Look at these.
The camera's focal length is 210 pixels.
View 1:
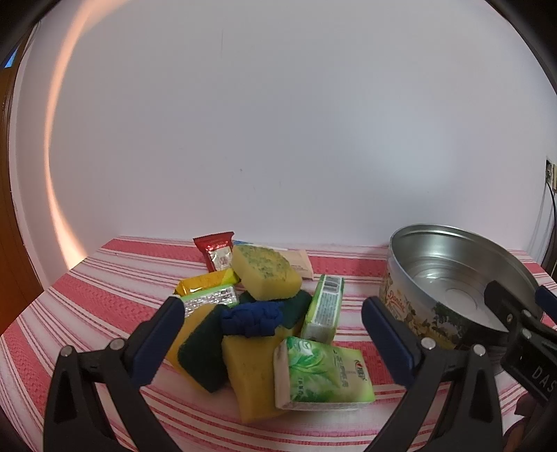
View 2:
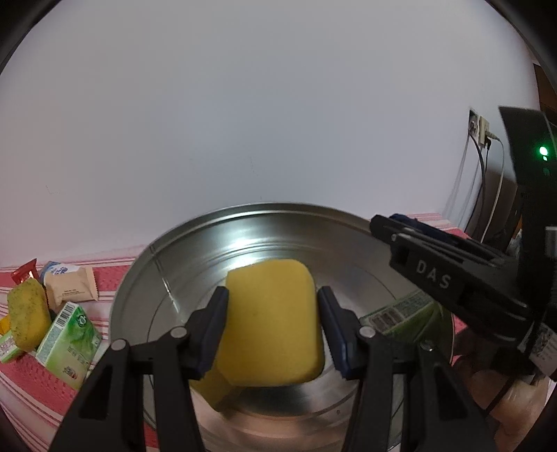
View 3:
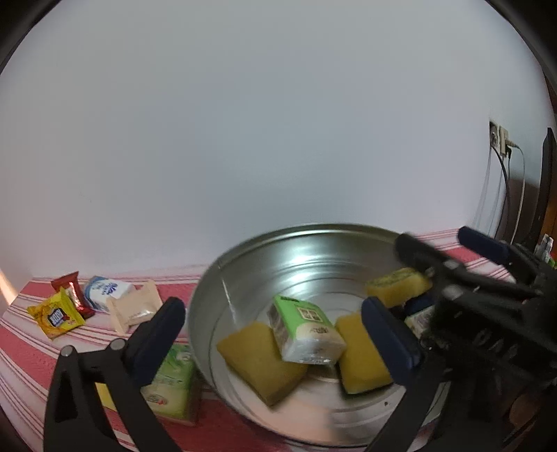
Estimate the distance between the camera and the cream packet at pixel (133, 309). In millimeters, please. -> approx. 226 millimeters
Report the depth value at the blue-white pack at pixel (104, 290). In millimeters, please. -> approx. 237 millimeters
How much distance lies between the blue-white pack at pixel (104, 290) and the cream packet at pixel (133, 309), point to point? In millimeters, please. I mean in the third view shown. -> approx. 72 millimeters
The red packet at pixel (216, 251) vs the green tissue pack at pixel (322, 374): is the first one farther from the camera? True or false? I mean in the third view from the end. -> true
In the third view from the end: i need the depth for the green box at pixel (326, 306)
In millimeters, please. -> approx. 178 millimeters
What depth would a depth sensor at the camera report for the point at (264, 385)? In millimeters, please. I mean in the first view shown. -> approx. 125 millimeters
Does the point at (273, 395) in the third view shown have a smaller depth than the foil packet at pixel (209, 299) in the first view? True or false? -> true
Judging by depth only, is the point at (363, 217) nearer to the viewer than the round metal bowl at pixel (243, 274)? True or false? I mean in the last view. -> false
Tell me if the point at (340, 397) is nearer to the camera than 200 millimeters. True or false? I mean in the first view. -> true
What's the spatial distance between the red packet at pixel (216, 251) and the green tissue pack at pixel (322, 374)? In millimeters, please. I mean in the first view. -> approx. 216 millimeters
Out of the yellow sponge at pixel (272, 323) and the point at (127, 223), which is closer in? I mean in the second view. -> the yellow sponge at pixel (272, 323)
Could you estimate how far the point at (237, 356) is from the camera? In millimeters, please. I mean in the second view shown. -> approx. 97 millimeters
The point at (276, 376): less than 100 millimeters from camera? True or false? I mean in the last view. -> false
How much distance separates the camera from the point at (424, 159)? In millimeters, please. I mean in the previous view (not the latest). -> approx. 396 millimeters
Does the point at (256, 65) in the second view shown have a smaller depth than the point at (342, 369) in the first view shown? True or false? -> false
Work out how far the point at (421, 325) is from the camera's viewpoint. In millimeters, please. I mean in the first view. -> approx. 160 millimeters
